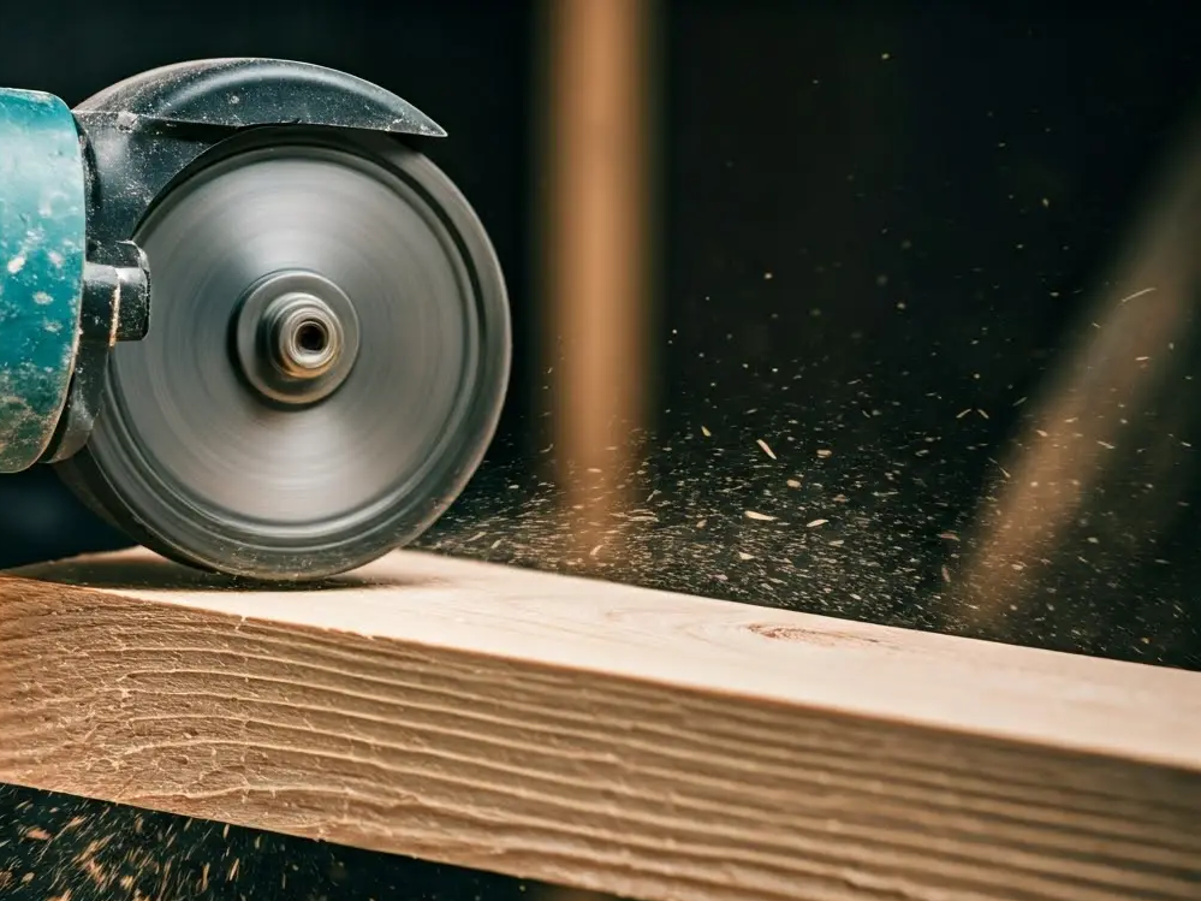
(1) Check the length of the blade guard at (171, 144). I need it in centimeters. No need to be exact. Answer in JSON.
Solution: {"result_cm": 11}
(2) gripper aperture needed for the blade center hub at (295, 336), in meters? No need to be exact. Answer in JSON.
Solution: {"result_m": 0.03}
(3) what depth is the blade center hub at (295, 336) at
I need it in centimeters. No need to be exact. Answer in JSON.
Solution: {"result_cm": 58}
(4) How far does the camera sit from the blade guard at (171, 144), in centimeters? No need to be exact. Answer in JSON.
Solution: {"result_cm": 56}
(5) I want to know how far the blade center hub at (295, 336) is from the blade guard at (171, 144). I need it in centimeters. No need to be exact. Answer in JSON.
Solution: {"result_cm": 6}
